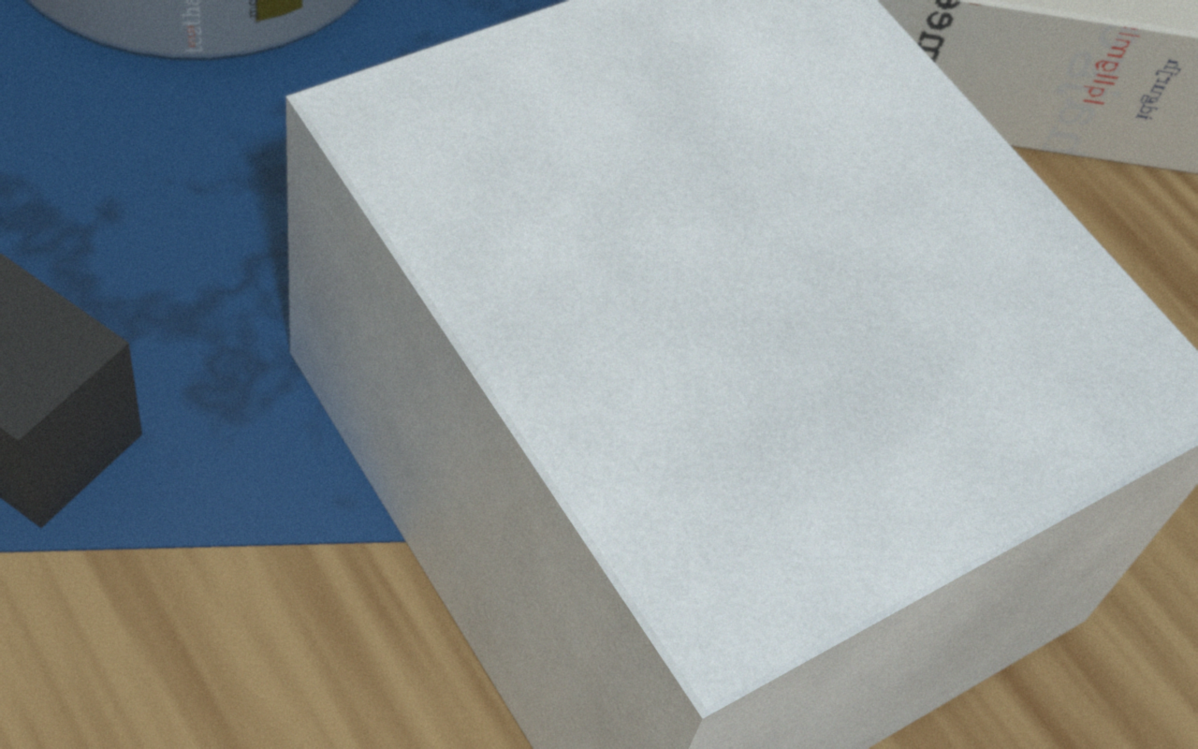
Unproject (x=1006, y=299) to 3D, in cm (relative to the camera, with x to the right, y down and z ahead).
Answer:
(6.0, -1.1, 25.6)

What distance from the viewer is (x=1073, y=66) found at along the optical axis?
0.349 meters

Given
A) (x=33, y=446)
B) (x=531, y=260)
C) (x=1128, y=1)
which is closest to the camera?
(x=531, y=260)

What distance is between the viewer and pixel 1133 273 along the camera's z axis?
0.356 m

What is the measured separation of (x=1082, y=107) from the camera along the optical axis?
359 millimetres

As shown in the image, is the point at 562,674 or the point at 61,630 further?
the point at 61,630

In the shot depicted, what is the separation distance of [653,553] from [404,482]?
72 millimetres

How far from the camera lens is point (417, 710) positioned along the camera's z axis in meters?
0.281

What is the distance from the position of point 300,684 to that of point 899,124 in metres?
0.131

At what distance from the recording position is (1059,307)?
0.256m

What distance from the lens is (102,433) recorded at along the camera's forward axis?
0.948ft

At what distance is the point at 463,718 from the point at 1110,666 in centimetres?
11.4

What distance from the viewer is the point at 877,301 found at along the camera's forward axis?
0.252 metres

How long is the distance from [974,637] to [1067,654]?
4.7 centimetres

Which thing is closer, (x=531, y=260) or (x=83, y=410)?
(x=531, y=260)

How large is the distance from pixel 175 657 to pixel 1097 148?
21.7 centimetres

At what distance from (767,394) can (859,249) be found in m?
0.031

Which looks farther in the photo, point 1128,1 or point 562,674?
point 1128,1

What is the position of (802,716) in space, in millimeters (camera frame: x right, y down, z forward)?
(28, 48, 241)

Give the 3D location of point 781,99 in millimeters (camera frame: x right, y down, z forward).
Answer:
(29, -43, 272)

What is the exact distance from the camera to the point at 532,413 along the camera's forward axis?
9.17 inches

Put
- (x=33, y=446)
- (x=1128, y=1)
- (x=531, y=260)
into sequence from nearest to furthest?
1. (x=531, y=260)
2. (x=33, y=446)
3. (x=1128, y=1)

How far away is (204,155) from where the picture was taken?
0.339 metres
